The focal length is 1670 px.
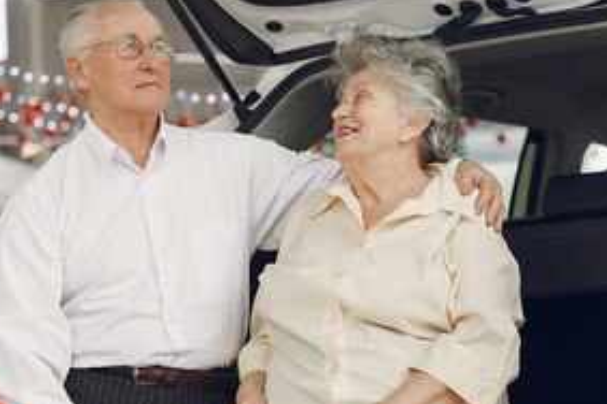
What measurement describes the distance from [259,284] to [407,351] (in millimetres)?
439

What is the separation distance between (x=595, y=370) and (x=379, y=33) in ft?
2.73

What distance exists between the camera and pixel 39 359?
9.34 feet

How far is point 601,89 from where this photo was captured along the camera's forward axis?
4175mm

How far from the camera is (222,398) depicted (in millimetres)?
2967

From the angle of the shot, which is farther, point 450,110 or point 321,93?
point 321,93

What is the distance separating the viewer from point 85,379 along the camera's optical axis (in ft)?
9.56

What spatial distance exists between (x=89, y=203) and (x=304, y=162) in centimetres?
47

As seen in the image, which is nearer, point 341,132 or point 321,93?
point 341,132

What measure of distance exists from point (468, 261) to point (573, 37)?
0.78 meters

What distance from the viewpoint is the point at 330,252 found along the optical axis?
112 inches

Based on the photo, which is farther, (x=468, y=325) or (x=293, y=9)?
(x=293, y=9)

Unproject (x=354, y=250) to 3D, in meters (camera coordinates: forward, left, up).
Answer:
(2.79, -0.08, -0.08)

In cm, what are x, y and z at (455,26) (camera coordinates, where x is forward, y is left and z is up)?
(328, -30, 35)

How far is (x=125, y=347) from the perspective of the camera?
2921 mm

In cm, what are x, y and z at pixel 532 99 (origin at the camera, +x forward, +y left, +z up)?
(415, -57, 26)

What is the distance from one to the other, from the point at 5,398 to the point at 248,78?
1.08 m

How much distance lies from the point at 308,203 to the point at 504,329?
0.51 meters

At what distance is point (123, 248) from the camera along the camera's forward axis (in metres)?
2.96

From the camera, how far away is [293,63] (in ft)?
11.8

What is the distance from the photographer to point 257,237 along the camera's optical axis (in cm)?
318
